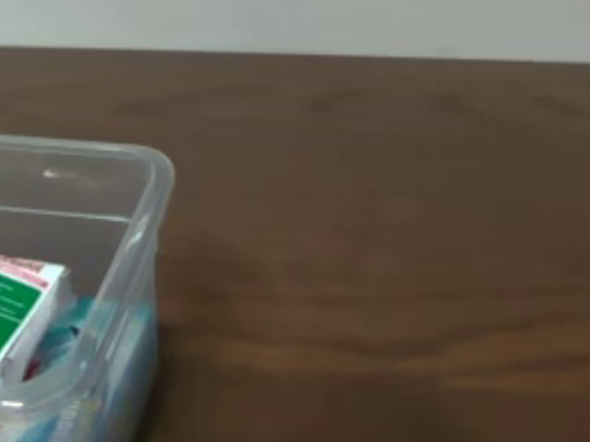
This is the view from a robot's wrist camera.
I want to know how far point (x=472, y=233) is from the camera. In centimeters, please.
41.4 centimeters
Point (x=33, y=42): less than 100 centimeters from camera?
yes
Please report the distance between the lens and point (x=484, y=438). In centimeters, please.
30.4 centimeters
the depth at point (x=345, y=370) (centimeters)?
33.0 centimeters
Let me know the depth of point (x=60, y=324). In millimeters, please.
288 millimeters
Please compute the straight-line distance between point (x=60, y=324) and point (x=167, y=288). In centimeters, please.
8.4 centimeters
